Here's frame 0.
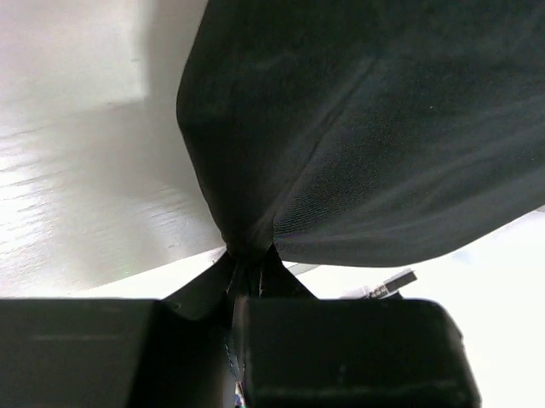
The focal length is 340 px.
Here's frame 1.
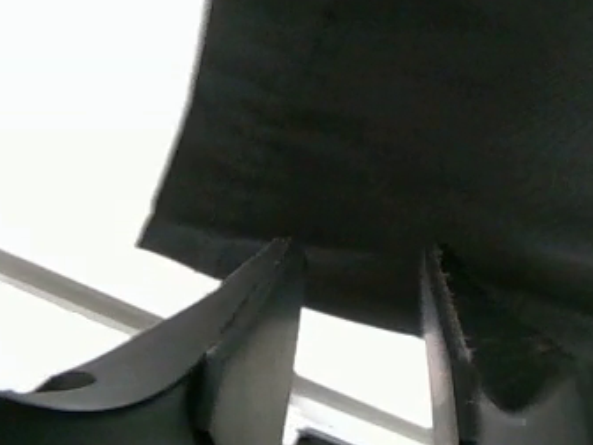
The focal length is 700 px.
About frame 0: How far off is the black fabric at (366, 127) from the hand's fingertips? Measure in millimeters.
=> The gap is 71 millimetres.
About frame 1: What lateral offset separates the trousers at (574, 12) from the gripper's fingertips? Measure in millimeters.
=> My estimate is 37 millimetres to the right.
